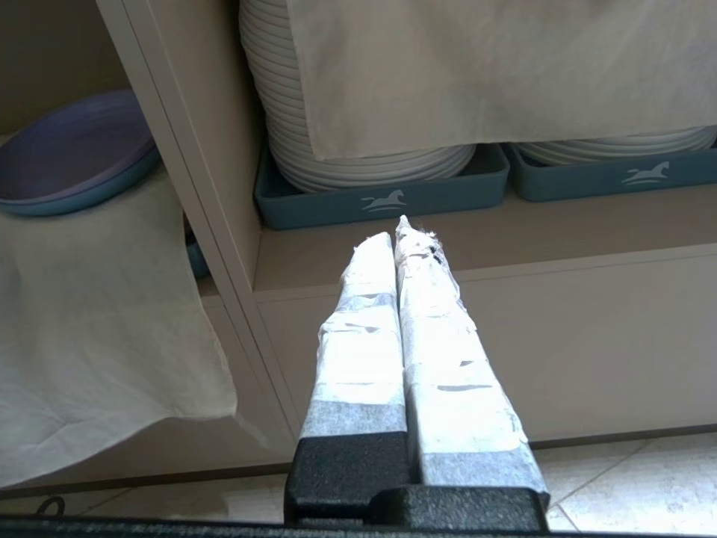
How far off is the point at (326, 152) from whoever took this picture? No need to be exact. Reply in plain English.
Estimated at 44 cm.
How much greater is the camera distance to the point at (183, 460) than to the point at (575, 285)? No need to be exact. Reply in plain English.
Just about 19 cm.
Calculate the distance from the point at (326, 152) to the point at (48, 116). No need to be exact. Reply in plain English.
roughly 34 cm
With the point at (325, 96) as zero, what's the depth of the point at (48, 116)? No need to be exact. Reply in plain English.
Just about 12 cm.
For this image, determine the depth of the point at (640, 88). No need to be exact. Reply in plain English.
About 41 cm from the camera.
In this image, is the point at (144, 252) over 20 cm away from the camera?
Yes.
